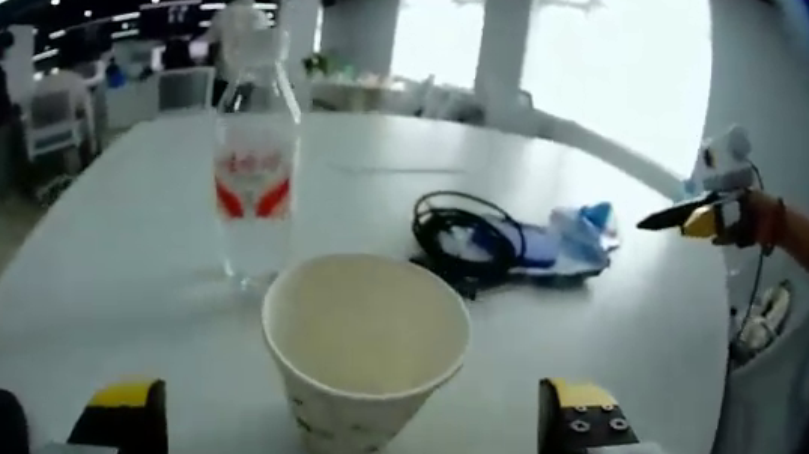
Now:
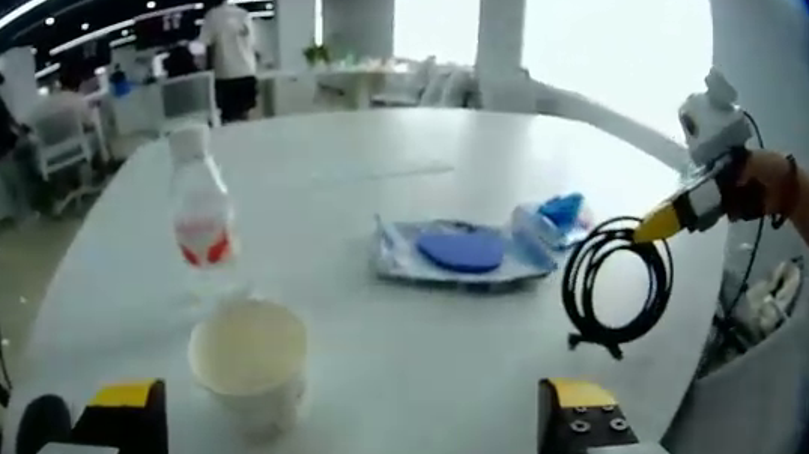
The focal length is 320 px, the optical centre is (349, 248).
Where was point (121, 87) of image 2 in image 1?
[115, 80]
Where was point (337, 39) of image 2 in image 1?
[335, 53]
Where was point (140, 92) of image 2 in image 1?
[134, 85]
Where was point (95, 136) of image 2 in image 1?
[86, 123]
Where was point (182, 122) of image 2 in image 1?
[177, 113]
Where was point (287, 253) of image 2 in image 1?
[328, 232]
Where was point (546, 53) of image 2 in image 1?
[548, 80]
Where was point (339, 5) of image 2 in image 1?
[340, 19]
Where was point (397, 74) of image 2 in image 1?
[394, 91]
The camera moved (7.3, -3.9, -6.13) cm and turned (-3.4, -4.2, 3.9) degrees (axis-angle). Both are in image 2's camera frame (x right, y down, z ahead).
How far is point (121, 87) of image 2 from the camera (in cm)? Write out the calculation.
Same point in image 1: (115, 80)
Lens distortion: too large to triangulate
Estimated depth ~ 322.4 cm
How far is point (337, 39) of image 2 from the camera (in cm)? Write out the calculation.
Same point in image 1: (335, 53)
Lens distortion: too large to triangulate
Estimated depth ~ 536.5 cm
